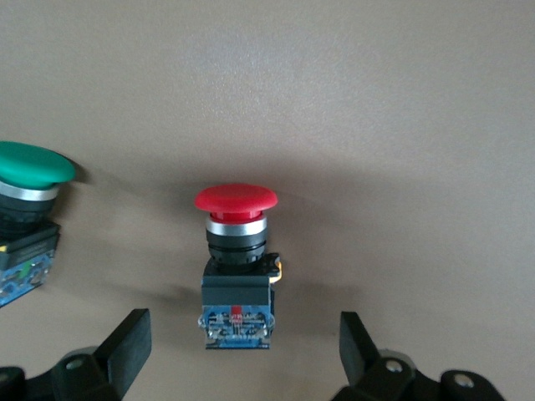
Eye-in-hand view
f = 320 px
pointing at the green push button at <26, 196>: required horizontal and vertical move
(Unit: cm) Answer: left 10.3 cm / up 6.3 cm
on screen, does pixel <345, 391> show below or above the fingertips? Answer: below
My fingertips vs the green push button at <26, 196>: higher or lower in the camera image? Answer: lower
